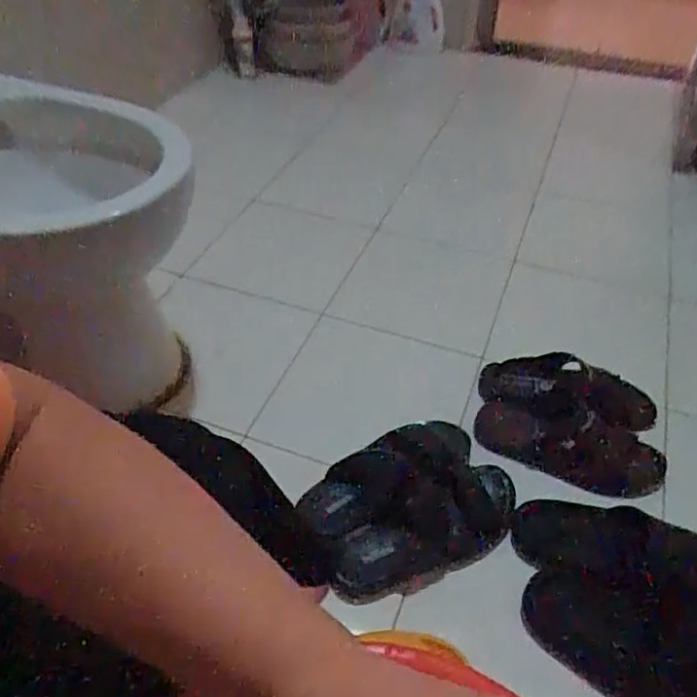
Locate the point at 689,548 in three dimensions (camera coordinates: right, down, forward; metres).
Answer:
(0.431, 0.253, 0.768)

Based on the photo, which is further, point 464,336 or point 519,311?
point 519,311

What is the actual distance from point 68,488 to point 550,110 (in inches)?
46.18

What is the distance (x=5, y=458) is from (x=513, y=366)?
0.838m

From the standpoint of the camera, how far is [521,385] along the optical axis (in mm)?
973

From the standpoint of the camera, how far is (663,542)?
2.555 ft

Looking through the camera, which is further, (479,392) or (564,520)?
(479,392)

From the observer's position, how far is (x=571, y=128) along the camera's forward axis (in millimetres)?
1251

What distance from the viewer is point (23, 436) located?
27.0 centimetres

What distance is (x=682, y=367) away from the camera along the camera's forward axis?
42.16 inches

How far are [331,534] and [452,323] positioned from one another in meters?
0.432

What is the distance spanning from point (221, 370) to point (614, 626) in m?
0.648

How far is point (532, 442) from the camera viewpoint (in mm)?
933

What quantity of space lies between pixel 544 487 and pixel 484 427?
0.128 metres

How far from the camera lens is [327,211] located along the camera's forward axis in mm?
474

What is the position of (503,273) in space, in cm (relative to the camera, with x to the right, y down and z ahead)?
(27.9, -13.6, 109.3)

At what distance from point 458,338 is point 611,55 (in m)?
0.792

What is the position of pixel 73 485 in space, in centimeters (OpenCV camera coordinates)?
(-13.0, 6.4, 28.7)

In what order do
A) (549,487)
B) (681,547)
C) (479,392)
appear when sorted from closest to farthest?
(681,547) < (549,487) < (479,392)

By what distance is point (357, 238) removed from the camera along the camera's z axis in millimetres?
588

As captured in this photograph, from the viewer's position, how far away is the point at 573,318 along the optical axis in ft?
3.856

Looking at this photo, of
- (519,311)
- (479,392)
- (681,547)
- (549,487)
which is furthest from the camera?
(519,311)

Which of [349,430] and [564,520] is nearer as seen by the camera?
[564,520]
